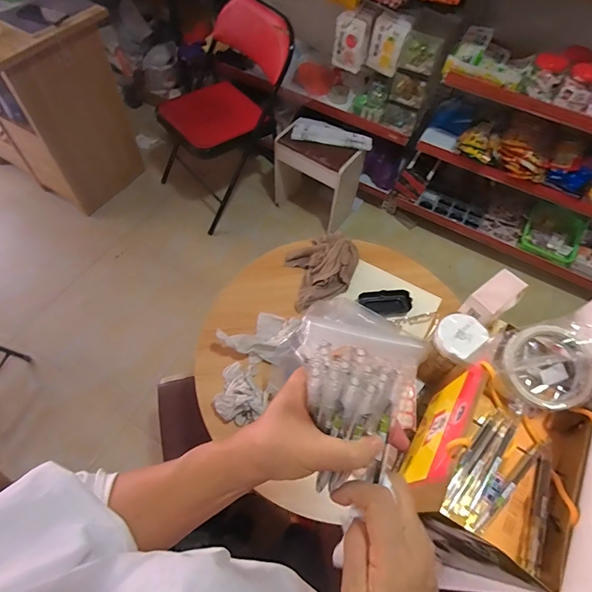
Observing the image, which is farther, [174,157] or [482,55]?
[174,157]

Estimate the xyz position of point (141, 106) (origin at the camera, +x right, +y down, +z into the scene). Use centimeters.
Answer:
(-81.8, -100.2, 201.1)

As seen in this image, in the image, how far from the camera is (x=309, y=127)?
4.956 feet

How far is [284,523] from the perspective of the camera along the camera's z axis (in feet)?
3.61

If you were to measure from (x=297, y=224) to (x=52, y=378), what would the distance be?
112.6cm

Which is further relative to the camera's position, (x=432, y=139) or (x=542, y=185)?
(x=432, y=139)

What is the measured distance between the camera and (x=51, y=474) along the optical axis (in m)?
0.31

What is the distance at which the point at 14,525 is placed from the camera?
27.0cm

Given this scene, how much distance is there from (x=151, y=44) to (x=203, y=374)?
1.99m

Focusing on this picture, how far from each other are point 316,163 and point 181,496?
4.500 ft

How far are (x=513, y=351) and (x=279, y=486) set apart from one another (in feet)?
1.35

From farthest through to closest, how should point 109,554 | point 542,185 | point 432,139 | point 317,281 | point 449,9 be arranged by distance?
point 432,139, point 542,185, point 449,9, point 317,281, point 109,554

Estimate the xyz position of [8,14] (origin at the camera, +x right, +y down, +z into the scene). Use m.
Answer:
(-0.978, -0.959, 1.273)

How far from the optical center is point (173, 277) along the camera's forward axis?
164.8 cm

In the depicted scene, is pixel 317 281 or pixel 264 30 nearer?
pixel 317 281

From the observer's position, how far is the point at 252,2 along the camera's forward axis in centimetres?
140.6

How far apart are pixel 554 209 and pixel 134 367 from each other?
5.712 ft

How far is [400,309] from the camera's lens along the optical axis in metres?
0.81

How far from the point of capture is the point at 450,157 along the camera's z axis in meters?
1.56

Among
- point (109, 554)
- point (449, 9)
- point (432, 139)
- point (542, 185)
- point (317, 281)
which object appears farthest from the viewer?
point (432, 139)

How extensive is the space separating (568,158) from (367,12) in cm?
87.9

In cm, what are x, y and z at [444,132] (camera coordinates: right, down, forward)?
(60.4, -66.7, 158.8)

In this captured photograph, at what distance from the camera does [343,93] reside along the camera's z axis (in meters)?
1.61
